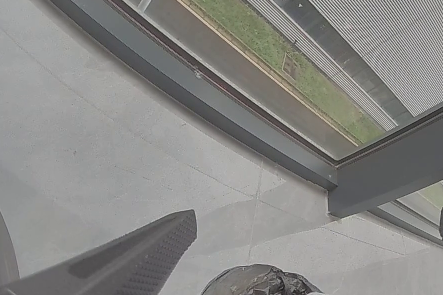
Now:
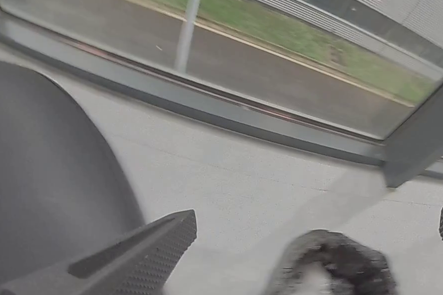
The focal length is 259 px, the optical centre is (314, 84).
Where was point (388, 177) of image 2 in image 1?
[332, 205]
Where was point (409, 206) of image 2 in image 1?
[349, 240]
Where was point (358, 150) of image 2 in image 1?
[311, 165]
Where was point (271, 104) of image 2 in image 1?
[229, 81]
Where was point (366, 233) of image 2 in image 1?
[301, 265]
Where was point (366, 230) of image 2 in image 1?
[301, 260]
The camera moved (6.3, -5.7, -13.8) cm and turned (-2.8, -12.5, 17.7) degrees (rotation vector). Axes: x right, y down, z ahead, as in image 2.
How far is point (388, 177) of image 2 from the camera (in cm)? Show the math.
In image 1: (332, 205)
Lens distortion: too large to triangulate
Depth ≈ 84.7 cm
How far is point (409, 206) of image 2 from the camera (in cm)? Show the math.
In image 1: (349, 240)
Lens distortion: too large to triangulate
Depth ≈ 83.9 cm
